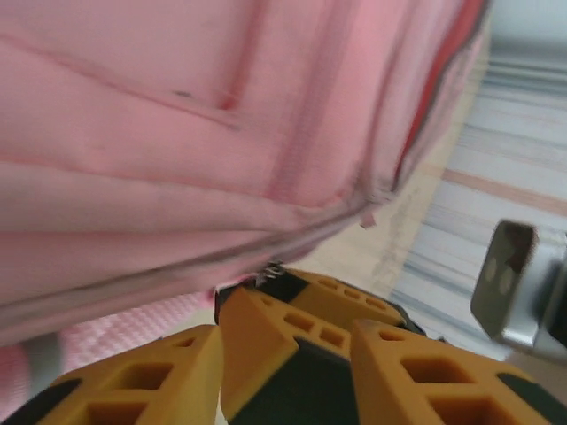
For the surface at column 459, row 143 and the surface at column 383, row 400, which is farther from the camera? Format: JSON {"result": "surface at column 459, row 143"}
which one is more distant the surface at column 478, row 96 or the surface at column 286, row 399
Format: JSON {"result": "surface at column 478, row 96"}
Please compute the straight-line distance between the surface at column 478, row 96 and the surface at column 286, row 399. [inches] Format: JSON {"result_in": 34.1}
